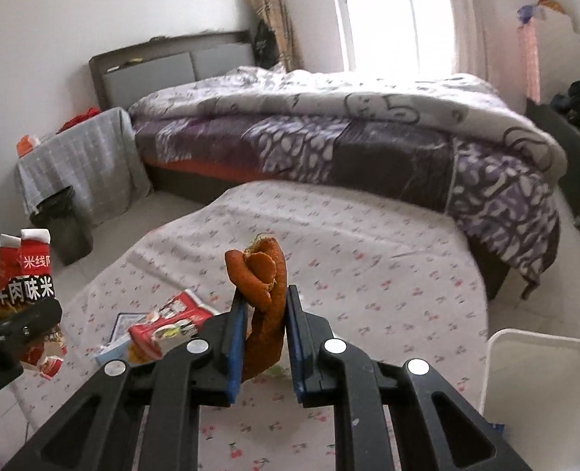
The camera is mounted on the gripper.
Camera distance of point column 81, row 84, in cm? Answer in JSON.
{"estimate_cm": 112.7}
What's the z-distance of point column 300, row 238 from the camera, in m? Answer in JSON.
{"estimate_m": 0.434}
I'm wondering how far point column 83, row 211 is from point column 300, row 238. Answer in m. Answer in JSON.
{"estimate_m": 1.200}
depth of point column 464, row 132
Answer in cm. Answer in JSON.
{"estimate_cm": 50.0}
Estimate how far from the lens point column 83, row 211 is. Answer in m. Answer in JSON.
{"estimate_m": 1.045}
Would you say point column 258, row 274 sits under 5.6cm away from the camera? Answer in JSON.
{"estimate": false}
